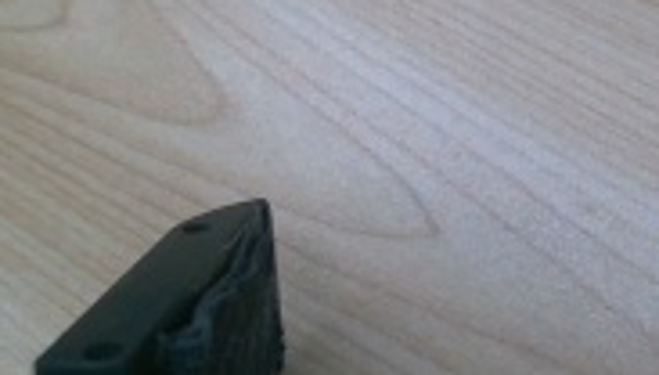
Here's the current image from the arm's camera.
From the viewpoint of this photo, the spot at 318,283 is 4 inches away.
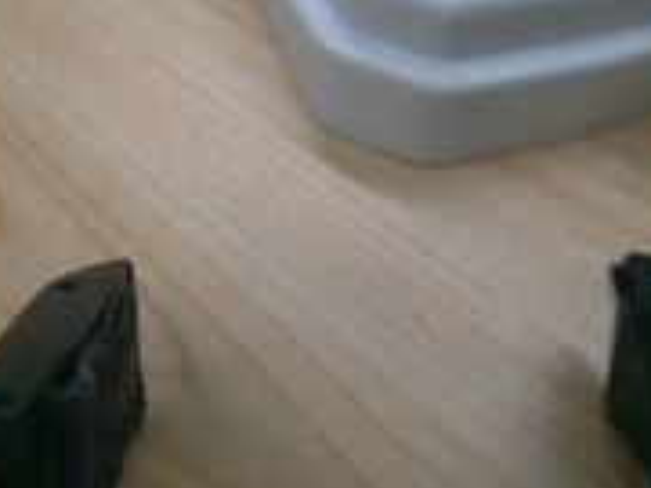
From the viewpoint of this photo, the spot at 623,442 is 4 inches away.
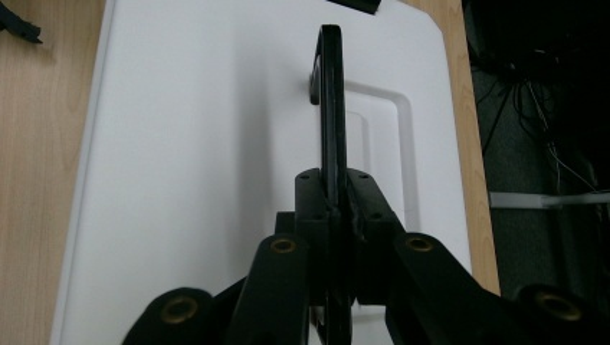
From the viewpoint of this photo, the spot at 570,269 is 55 inches away.
